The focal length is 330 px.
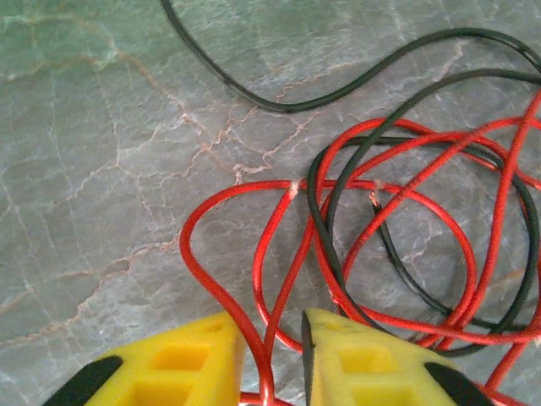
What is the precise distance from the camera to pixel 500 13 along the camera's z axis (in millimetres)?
139

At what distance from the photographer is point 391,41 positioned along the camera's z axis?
0.14m

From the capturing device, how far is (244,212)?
12.9cm

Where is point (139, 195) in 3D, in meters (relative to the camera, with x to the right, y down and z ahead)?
(-0.048, -0.003, 0.126)

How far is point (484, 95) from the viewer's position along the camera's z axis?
5.42 inches

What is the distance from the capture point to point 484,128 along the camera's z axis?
0.13 meters

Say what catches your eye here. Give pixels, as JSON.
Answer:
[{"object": "cables", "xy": [380, 219]}]

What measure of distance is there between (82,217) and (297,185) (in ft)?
0.27

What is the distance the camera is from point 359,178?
13.3 centimetres

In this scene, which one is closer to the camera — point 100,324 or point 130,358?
point 130,358

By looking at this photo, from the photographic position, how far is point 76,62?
125 millimetres

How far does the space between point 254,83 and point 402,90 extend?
61 mm

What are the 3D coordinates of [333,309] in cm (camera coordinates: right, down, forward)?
(2.6, 4.1, 13.1)

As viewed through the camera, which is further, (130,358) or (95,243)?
(95,243)

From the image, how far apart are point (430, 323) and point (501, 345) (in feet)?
0.10

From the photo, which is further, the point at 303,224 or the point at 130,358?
the point at 303,224

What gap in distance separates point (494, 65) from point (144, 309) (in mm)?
173

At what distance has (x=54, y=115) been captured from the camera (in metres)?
0.12
